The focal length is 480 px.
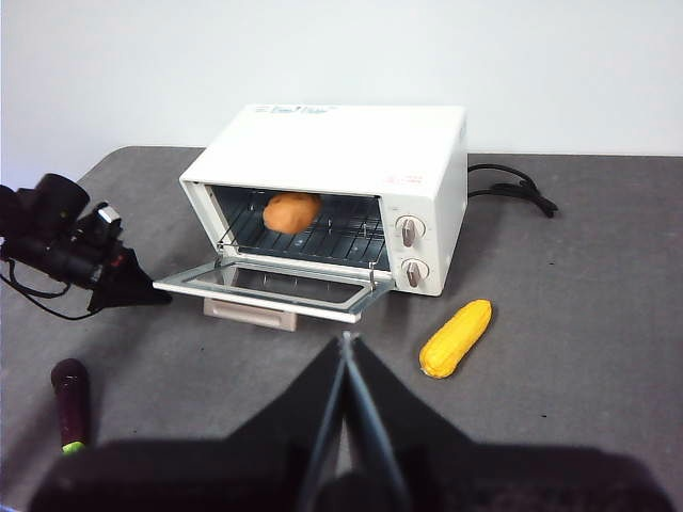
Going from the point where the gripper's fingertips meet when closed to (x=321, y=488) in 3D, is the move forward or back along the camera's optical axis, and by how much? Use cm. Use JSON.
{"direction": "back", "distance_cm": 4.3}

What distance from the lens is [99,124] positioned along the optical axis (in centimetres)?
116.1

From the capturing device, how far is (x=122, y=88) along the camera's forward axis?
1070mm

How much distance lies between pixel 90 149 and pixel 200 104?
389mm

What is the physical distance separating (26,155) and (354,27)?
1012mm

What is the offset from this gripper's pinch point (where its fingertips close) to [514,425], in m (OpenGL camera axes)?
(0.187, -0.168, -0.415)

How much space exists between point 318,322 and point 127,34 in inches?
28.64

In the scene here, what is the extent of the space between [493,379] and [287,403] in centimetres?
55.0

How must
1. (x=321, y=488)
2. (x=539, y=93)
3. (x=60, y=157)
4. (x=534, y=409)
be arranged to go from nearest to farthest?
(x=321, y=488)
(x=534, y=409)
(x=539, y=93)
(x=60, y=157)

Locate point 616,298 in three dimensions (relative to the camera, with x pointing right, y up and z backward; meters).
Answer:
(0.356, -0.058, -0.646)

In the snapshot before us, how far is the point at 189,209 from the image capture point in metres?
0.955

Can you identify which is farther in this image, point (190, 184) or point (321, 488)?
point (190, 184)

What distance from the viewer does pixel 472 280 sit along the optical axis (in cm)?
70.9

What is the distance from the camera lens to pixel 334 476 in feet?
0.371

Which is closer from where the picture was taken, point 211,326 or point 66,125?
point 211,326

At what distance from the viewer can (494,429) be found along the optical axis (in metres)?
0.549

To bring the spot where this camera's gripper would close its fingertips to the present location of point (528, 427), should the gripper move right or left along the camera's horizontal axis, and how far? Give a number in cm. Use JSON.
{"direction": "right", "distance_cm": 20.1}

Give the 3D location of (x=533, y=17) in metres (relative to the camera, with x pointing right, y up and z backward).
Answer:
(0.281, 0.365, -0.744)

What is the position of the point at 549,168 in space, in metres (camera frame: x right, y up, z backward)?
(0.357, 0.155, -0.867)

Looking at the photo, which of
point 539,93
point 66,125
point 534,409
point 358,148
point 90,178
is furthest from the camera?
point 66,125

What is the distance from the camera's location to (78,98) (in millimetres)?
1123

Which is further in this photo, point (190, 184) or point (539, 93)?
point (539, 93)

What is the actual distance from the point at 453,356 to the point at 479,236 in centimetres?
25.4

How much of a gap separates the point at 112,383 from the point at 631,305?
2.343 feet

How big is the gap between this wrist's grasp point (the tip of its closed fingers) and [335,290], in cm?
60.2

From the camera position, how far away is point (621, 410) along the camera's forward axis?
0.541m

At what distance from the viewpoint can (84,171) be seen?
4.255 feet
